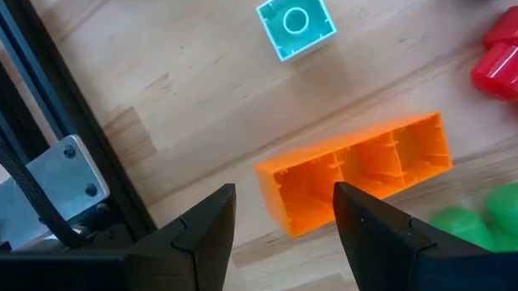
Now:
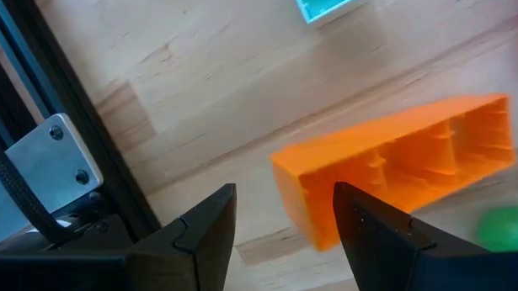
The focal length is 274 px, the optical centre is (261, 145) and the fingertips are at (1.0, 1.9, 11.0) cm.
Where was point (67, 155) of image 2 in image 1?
[78, 171]
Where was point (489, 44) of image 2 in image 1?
[430, 74]
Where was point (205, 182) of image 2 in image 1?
[200, 192]
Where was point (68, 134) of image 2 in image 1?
[80, 152]
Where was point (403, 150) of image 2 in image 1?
[358, 157]
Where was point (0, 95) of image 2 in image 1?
[18, 119]
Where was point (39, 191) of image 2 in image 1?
[54, 200]
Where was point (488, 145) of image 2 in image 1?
[429, 154]
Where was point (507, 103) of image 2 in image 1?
[439, 118]
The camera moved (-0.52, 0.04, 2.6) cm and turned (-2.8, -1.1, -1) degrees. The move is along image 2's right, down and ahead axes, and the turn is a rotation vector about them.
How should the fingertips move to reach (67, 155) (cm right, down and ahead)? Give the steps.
Match in image 1: (78, 171)
Lens distortion: small
Without the rotation = (78, 171) rotated by (2.8, 1.1, 1) degrees = (86, 154)
Disparity in x = 86 - 67 = 19 px
Pixels from centre = 86 - 261 = -175 px
Depth = (focal length * move right - pixels from centre * move ahead) / disparity = (274 * (-0.52) - (-175) * 2.6) / 19 = (-142.48 - (-455)) / 19 = 312.52 / 19 = 16.4 cm
Right of the camera = (x - centre x) * depth / focal length = (67 - 261) * 16.4 / 274 = -11.6 cm
Down from the camera = (y - centre y) * depth / focal length = (155 - 145) * 16.4 / 274 = 0.6 cm
From the fingertips = (right, down, depth) - fingertips = (-11.6, 0.6, 16.4) - (1.0, 1.9, 11.0) = (-12.6, -1.3, 5.4) cm
Would closing now pinch that exact spot? no
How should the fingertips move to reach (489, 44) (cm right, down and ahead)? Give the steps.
Match in image 1: (430, 74)
Lens distortion: small
Without the rotation = (430, 74) rotated by (2.8, 1.1, 1) degrees = (441, 62)
Disparity in x = 441 - 489 = -48 px
Pixels from centre = 441 - 261 = 180 px
Depth = (focal length * move right - pixels from centre * move ahead) / disparity = (274 * (-0.52) - 180 * 2.6) / (-48) = (-142.48 - 468) / (-48) = -610.48 / (-48) = 12.7 cm
Right of the camera ≈ 10.7 cm
Down from the camera ≈ -4.8 cm
From the fingertips = (right, down, depth) - fingertips = (10.7, -4.8, 12.7) - (1.0, 1.9, 11.0) = (9.7, -6.7, 1.7) cm
Would closing now pinch that exact spot? no
